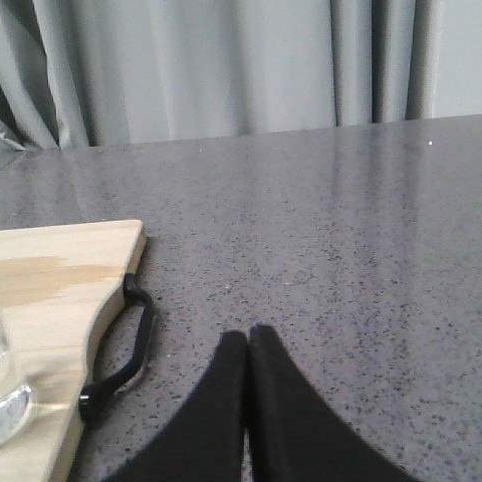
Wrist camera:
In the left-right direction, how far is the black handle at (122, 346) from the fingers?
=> Left: 0.069 metres
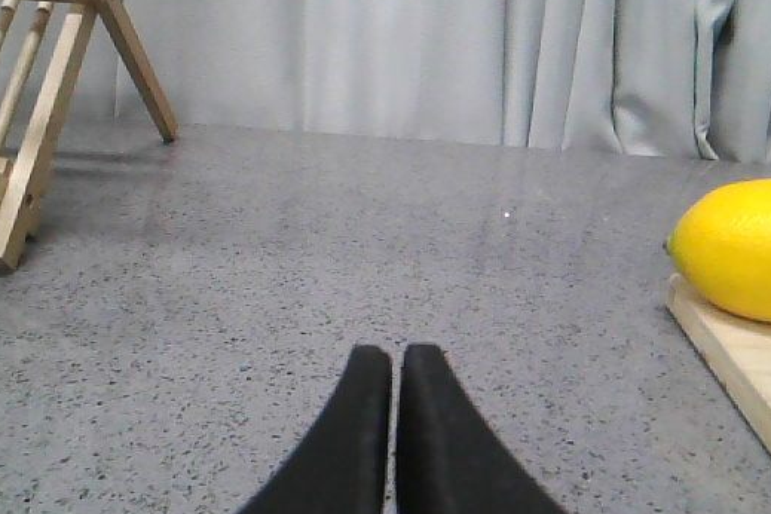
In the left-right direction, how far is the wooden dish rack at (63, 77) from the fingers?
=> Left: 0.190 metres
